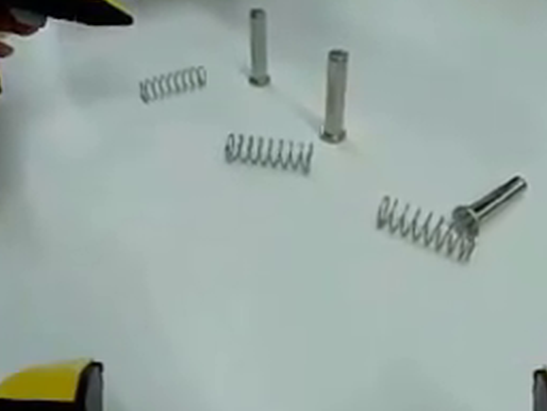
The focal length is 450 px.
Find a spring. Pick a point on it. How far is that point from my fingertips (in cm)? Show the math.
Where the fingertips would meet: at (322, 384), depth ≈ 12.5 cm
Spring: at (431, 231), depth ≈ 22.7 cm
Ahead = object depth − fingertip depth = 22.7 − 12.5 = 10.2 cm
Right of the fingertips ≈ 5.9 cm
Down from the fingertips ≈ -3.4 cm
Straight-line distance = √(ahead² + right² + down²) = √(10.2² + 5.9² + (-3.4)²) = 12.3 cm
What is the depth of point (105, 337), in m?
0.17
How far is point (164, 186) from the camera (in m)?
0.25
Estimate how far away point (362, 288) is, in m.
0.20
